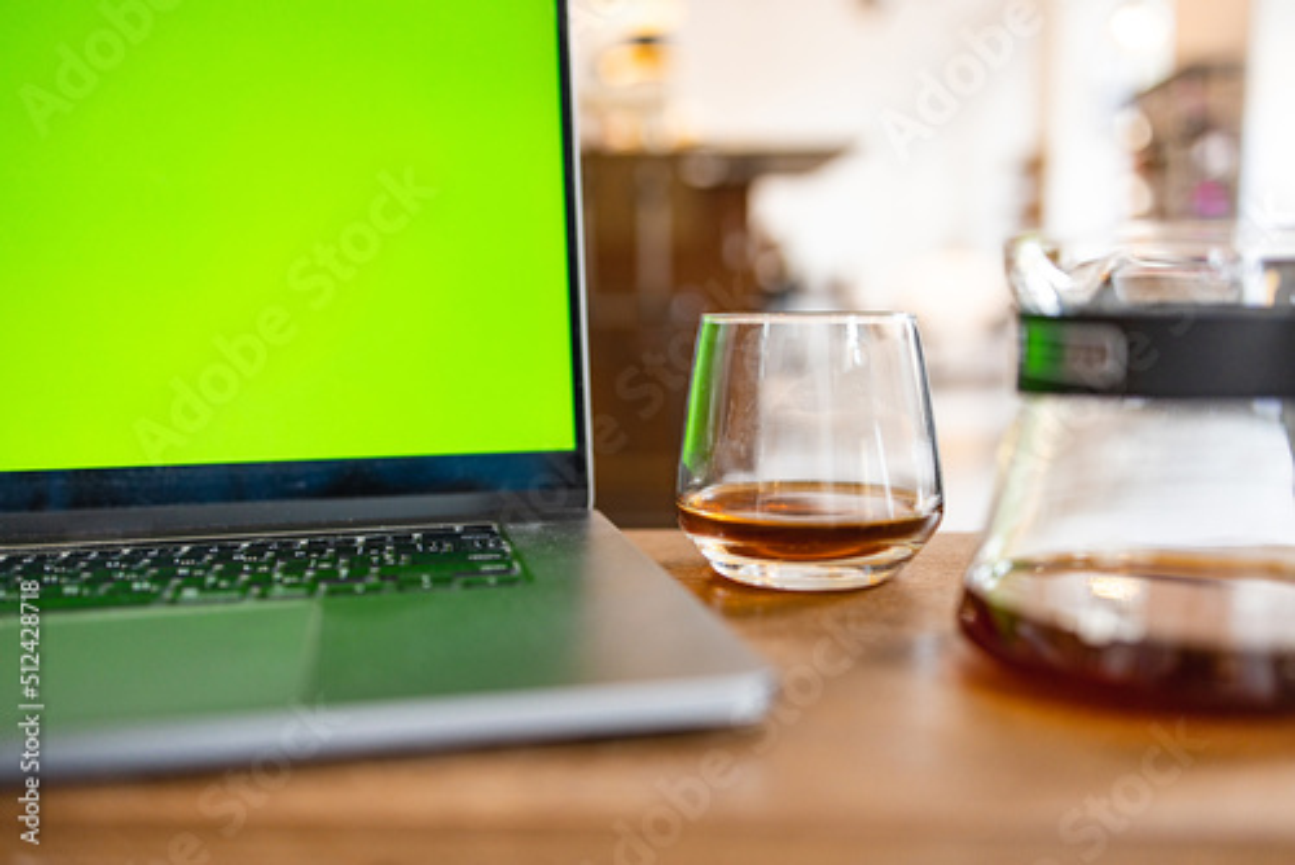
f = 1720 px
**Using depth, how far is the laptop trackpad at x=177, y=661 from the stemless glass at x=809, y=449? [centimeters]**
21.8 cm

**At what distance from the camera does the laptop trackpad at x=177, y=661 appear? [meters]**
0.489 m

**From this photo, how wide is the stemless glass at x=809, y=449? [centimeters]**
8.6 cm

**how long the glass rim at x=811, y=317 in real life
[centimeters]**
7.1 cm

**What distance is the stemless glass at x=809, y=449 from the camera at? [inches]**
22.9 in

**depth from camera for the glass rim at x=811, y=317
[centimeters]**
58.2 cm

